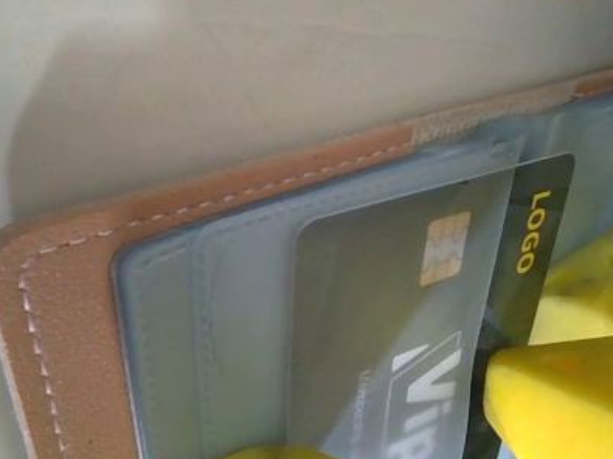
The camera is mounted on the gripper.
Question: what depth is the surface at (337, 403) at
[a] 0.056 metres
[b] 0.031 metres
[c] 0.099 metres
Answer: c

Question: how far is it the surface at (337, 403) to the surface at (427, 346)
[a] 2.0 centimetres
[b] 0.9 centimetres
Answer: a

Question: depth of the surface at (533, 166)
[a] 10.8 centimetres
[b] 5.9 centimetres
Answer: a

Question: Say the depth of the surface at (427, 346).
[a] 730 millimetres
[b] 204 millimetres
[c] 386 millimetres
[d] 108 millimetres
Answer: d

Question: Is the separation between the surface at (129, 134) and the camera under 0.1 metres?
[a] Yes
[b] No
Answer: a

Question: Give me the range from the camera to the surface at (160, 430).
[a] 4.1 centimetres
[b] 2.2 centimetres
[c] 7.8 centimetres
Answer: c

